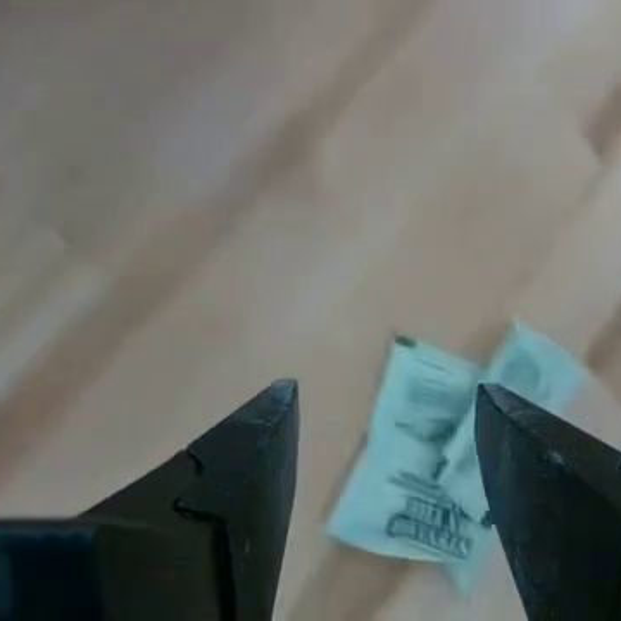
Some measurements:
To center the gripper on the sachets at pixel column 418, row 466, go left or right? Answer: right
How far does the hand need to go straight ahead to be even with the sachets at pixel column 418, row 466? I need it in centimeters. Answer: 4.7
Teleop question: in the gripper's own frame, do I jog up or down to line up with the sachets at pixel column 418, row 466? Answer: down
